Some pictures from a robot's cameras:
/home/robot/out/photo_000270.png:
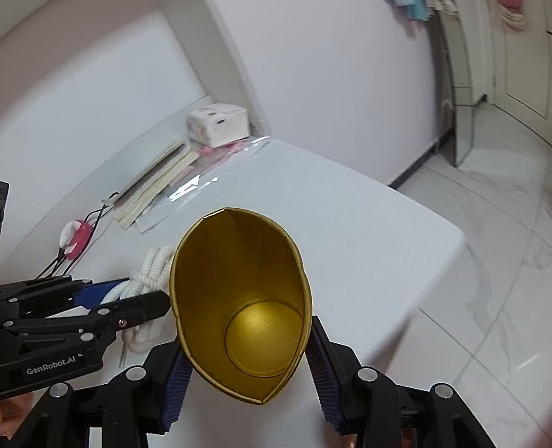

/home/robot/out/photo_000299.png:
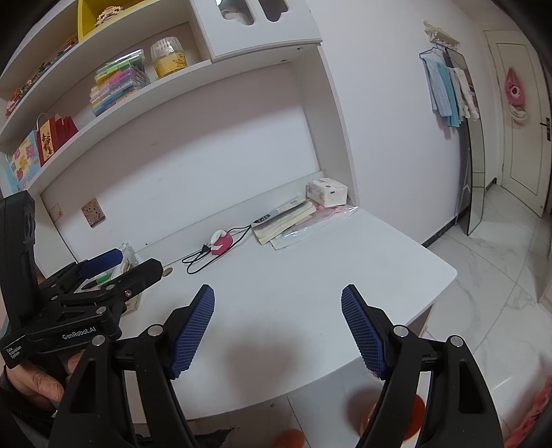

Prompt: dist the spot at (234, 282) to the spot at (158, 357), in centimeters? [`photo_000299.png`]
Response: The distance separating the spot at (234, 282) and the spot at (158, 357) is roughly 49.9 cm.

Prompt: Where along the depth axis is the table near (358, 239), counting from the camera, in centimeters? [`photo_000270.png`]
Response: The range from the camera to the table near (358, 239) is 29.7 cm.

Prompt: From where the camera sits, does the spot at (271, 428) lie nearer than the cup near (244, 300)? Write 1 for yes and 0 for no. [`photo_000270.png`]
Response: 0

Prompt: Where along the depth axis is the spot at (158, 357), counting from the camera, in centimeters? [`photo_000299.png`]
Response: The spot at (158, 357) appears at a camera distance of 6.2 cm.

